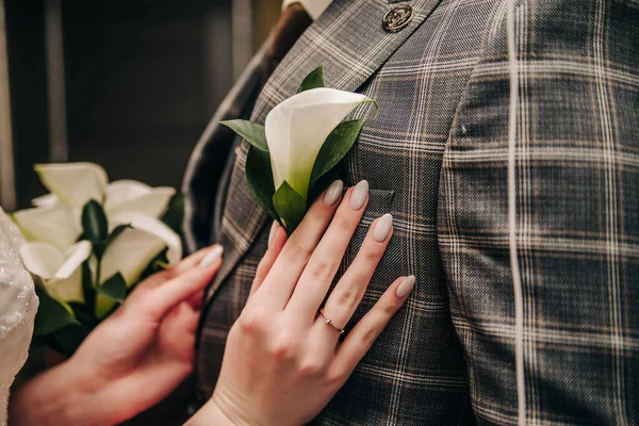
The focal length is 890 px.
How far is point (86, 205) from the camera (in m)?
0.598
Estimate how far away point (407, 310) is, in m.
0.482
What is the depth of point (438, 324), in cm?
47.9
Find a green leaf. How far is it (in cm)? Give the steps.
Pixel: (261, 179)
Opposite edges: (251, 146), (276, 219)
Size in pixels = sqrt((276 - 251)^2 + (219 - 146)^2) = 77 px
True size ≈ 4.4 cm
Distance = focal length * true size / size in pixels = 890 * 4.4 / 77 = 50.9 cm
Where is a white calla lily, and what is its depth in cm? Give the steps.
Pixel: (305, 132)
Opposite edges: (274, 182), (333, 89)
Size in pixels = sqrt((333 - 274)^2 + (182 - 89)^2) = 110 px
True size ≈ 5.8 cm
Distance = focal length * true size / size in pixels = 890 * 5.8 / 110 = 46.9 cm
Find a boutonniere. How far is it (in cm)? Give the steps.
Pixel: (298, 148)
Opposite edges: (264, 210), (332, 88)
Size in pixels = sqrt((332 - 264)^2 + (210 - 88)^2) = 140 px
True size ≈ 7.6 cm
Distance = focal length * true size / size in pixels = 890 * 7.6 / 140 = 48.3 cm
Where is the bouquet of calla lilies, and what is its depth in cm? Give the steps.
Pixel: (93, 246)
Opposite edges: (35, 336), (133, 182)
Size in pixels = sqrt((133 - 35)^2 + (336 - 182)^2) = 183 px
True size ≈ 12.1 cm
Distance = focal length * true size / size in pixels = 890 * 12.1 / 183 = 58.8 cm
